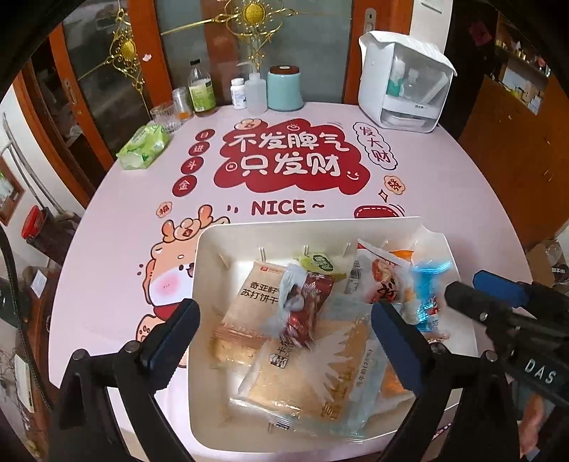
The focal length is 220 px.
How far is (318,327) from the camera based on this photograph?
19.7 cm

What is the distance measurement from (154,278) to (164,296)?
0.037m

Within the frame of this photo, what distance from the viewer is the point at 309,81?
584 millimetres

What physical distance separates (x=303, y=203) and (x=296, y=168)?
0.094m

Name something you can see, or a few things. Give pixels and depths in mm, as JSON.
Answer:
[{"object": "cracker packet", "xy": [256, 302], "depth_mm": 240}, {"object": "blurred brown-wrapped snack", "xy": [302, 309], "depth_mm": 198}, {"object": "teal canister", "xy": [285, 87], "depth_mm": 499}, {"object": "printed table", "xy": [427, 199], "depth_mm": 381}, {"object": "green tissue pack", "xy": [142, 148], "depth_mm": 438}, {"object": "white bin", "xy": [213, 242], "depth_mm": 256}]

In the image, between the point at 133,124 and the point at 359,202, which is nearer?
the point at 359,202

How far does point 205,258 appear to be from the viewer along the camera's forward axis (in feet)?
0.804

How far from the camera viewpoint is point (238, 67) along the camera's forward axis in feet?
1.726

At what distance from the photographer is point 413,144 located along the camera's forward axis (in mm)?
494

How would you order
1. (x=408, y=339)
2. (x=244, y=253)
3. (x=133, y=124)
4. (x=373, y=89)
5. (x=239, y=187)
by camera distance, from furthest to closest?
1. (x=133, y=124)
2. (x=373, y=89)
3. (x=239, y=187)
4. (x=244, y=253)
5. (x=408, y=339)

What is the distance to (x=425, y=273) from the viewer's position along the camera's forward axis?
207 millimetres

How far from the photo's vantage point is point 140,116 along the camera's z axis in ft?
2.071

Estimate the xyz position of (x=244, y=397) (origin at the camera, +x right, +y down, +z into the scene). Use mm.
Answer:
(-36, 148, 166)

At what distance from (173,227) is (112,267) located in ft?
0.473

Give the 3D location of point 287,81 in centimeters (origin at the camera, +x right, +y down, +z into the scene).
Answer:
(1.4, -43.7, 48.4)

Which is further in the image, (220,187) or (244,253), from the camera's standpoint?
(220,187)

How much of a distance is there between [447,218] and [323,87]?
1.866 ft

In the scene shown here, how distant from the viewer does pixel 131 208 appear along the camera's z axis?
37.9 centimetres
